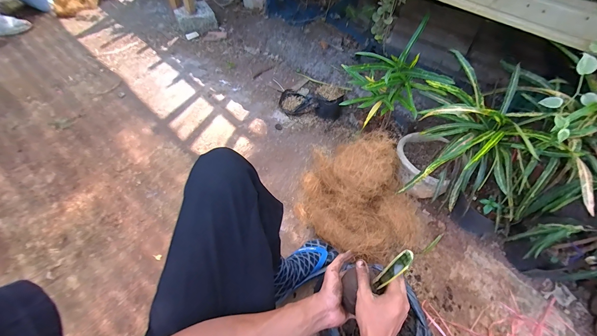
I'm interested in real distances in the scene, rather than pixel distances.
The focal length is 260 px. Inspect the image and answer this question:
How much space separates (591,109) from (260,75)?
1.153 metres

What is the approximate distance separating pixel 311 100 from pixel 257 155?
333mm

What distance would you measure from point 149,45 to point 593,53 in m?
1.768

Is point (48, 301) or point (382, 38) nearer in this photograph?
point (48, 301)

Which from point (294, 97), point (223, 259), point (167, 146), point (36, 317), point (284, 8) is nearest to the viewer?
point (36, 317)

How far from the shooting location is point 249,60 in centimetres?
137.4

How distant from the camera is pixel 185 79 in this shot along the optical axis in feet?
4.169

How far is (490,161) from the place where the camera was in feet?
2.139

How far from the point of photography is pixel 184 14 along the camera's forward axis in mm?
1510

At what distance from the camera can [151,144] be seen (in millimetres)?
1029

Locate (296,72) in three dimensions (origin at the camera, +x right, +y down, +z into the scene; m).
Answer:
(-0.009, -0.473, 1.303)

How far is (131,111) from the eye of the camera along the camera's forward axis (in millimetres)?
1146

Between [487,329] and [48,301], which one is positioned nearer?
[48,301]

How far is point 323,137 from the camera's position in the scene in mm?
1066

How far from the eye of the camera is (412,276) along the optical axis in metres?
0.774

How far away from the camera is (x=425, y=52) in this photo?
127.6cm

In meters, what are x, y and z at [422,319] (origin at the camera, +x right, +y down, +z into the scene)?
(0.289, 0.354, 0.614)

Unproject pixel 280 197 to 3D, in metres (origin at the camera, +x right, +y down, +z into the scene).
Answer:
(-0.064, 0.103, 0.918)

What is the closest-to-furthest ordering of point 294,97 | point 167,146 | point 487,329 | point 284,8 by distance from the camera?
point 487,329 < point 167,146 < point 294,97 < point 284,8

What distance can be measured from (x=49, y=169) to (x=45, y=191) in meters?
0.120

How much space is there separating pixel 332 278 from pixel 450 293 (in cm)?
49.3

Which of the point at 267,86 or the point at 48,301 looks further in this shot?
the point at 267,86

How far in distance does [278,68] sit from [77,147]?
92.1 centimetres
